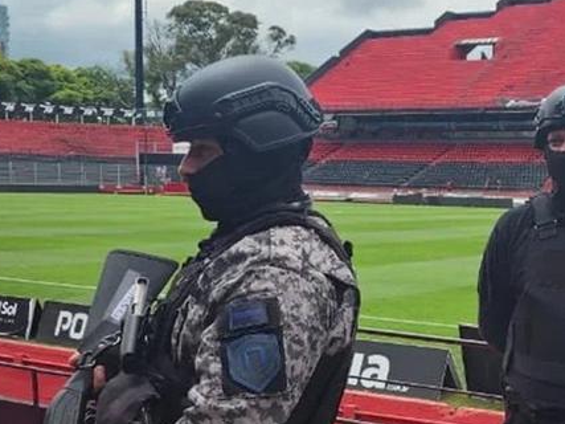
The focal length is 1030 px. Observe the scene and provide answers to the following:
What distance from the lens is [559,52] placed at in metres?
48.9

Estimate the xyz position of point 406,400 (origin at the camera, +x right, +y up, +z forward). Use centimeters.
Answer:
(98, -150, 808)

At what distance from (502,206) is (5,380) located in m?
27.0

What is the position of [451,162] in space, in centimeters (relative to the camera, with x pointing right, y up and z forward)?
(748, 223, 4519)

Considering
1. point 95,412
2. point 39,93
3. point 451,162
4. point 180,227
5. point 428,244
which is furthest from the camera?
point 39,93

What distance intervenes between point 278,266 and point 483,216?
28.7m

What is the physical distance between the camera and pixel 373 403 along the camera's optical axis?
8233 mm

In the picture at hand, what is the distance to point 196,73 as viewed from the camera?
243cm

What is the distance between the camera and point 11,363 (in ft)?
30.9

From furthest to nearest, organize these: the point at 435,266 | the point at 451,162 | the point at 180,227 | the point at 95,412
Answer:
the point at 451,162
the point at 180,227
the point at 435,266
the point at 95,412

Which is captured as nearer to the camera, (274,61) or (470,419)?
(274,61)

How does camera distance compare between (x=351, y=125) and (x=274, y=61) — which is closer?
(x=274, y=61)

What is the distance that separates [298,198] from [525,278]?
0.97 metres

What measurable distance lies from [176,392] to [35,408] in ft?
25.3

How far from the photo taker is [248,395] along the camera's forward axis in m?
2.02

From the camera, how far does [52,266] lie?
1801 cm

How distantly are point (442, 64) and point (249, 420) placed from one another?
53.2 metres

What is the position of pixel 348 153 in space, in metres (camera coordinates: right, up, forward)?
(3.28, 2.88, 50.71)

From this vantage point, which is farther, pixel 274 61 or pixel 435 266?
pixel 435 266

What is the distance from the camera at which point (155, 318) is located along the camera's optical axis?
2.36m

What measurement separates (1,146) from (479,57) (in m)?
24.2

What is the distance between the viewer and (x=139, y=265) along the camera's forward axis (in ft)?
8.47

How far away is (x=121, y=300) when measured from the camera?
255cm
